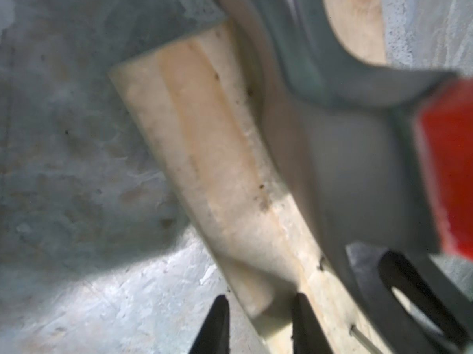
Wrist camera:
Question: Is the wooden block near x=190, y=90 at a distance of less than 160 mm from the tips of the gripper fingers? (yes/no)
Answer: yes

